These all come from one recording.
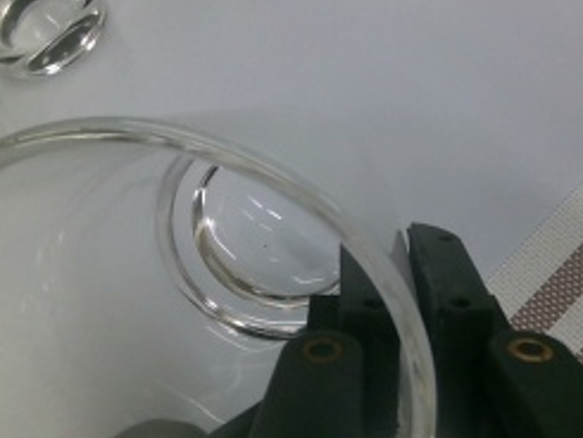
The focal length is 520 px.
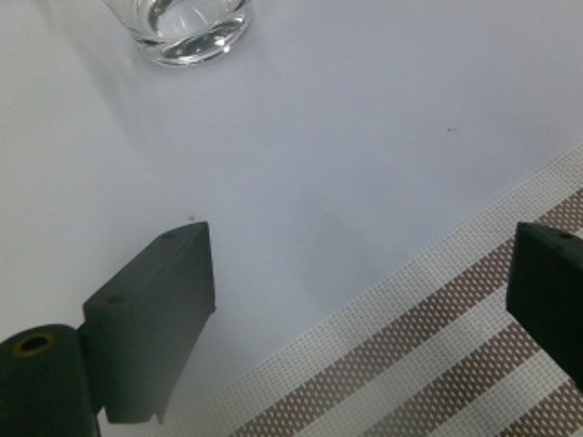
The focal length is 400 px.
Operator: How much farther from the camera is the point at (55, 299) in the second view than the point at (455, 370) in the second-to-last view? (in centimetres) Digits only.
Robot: 9
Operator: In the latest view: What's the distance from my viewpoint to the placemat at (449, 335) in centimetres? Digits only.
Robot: 13
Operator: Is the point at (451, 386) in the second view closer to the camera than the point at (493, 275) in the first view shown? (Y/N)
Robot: Y
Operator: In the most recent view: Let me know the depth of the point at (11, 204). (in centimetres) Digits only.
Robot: 19
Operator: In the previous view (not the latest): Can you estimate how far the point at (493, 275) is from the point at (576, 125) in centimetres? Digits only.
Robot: 7
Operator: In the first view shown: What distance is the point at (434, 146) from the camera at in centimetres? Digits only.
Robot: 20
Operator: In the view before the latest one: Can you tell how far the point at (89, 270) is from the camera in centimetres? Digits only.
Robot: 17
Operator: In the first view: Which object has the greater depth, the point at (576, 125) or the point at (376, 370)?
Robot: point at (576, 125)
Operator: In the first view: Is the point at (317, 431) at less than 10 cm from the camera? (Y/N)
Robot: Y
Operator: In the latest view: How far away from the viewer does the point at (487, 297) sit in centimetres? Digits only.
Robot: 13
